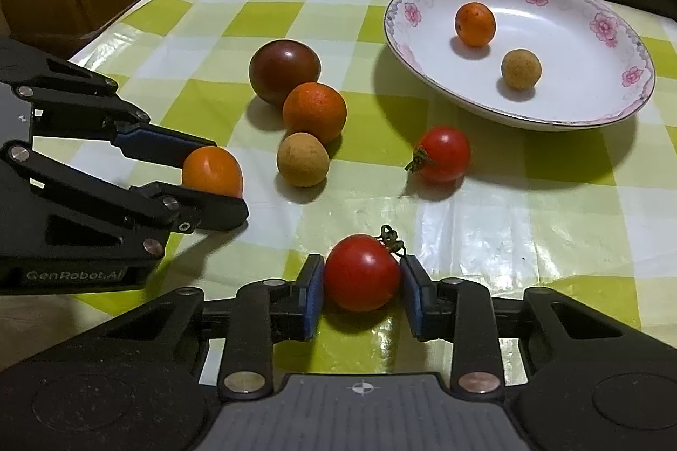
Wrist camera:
Sorting by position in the frame with the highest in the image listed first, which of the tan fruit at column 303, row 161 or the red tomato at column 361, row 273 comes first? the tan fruit
If a flash went off at the camera, which object would its light reach last, the red tomato at column 361, row 273 or the tan fruit at column 303, row 161? the tan fruit
In a top-to-bottom list of what's in the photo, would the tan fruit at column 303, row 161 be placed ahead of the red tomato at column 361, row 273? yes
